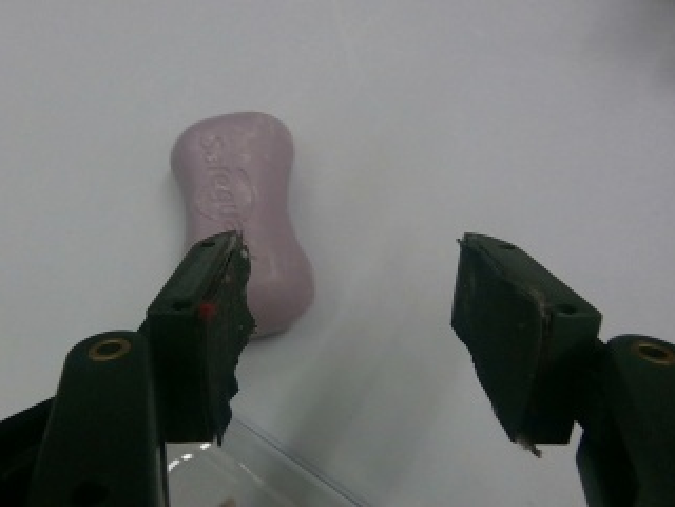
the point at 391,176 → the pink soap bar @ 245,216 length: 7.1 cm
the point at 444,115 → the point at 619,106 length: 7.6 cm
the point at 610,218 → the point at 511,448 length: 9.9 cm
